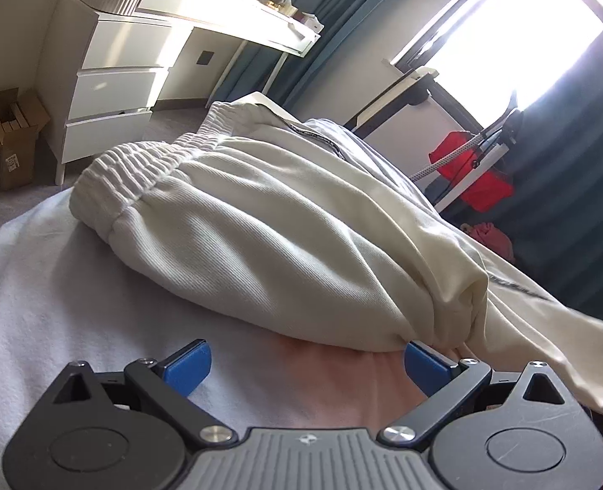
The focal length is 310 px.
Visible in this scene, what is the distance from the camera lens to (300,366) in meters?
0.211

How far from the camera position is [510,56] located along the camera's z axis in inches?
50.26

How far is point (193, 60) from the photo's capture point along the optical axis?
4.765 feet

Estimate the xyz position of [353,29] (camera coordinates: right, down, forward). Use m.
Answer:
(0.284, -1.242, 1.464)

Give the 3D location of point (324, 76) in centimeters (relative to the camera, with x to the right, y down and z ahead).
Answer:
(13.5, -104.0, 171.9)

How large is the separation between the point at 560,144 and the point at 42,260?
1968mm

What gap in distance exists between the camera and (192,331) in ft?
0.600

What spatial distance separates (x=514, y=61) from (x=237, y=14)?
1.528 metres

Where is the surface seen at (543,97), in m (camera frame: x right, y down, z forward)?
(1.301, -0.841, 1.173)

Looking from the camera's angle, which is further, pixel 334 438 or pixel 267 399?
pixel 267 399

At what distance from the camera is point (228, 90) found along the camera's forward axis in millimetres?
1780

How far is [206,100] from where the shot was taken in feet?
5.986

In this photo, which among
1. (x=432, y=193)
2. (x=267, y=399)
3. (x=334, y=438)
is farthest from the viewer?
(x=432, y=193)

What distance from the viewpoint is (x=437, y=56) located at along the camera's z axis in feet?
4.945

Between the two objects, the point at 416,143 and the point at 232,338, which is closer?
the point at 232,338

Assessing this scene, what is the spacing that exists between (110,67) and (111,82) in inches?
2.34

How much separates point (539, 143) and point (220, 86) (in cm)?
189.6

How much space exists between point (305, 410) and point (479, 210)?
130.0 centimetres

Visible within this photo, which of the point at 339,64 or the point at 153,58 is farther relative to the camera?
the point at 339,64

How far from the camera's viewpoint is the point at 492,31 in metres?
1.271

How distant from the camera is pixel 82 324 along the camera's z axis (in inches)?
5.64

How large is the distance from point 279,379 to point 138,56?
1.029 meters

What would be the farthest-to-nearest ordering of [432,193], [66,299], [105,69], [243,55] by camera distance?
1. [243,55]
2. [432,193]
3. [105,69]
4. [66,299]
